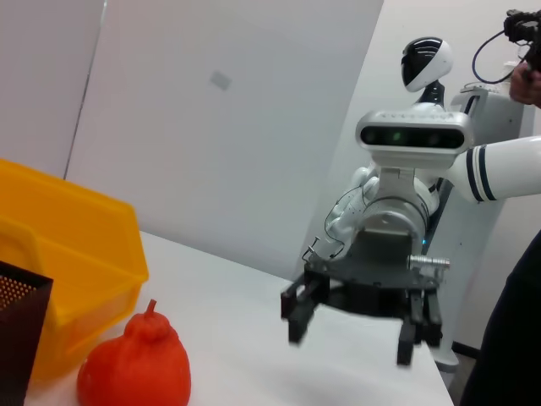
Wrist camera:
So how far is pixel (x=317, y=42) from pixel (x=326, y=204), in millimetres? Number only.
1815
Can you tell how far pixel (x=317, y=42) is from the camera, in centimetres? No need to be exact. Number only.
78
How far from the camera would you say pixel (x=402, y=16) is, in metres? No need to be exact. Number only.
2.39
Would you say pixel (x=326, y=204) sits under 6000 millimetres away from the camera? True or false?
True.
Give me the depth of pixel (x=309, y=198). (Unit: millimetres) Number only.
827
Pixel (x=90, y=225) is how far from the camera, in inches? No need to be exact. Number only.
19
